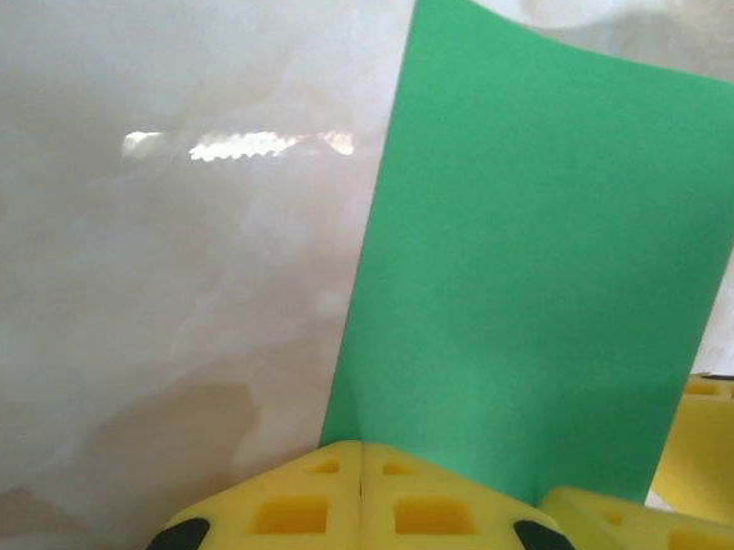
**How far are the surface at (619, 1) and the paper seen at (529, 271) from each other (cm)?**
I'd say 5.8 centimeters.

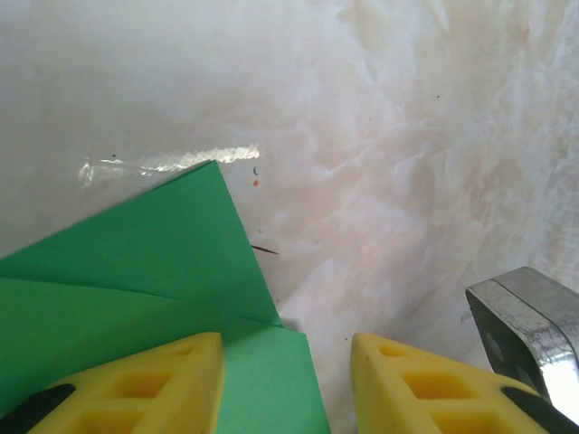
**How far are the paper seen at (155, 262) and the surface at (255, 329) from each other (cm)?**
I'd say 3.6 centimeters.

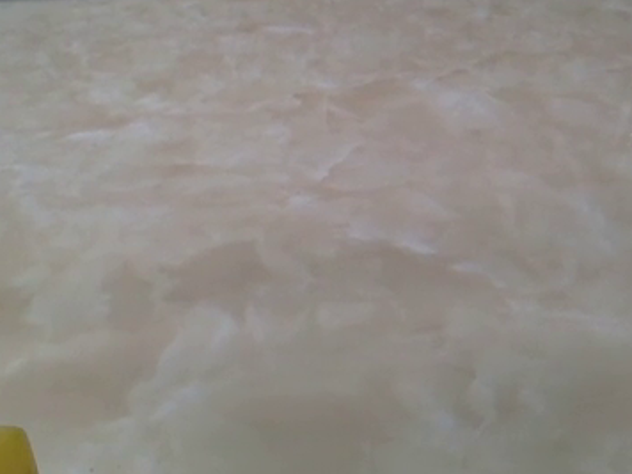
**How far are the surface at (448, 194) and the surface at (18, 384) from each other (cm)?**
I'd say 16.5 centimeters.

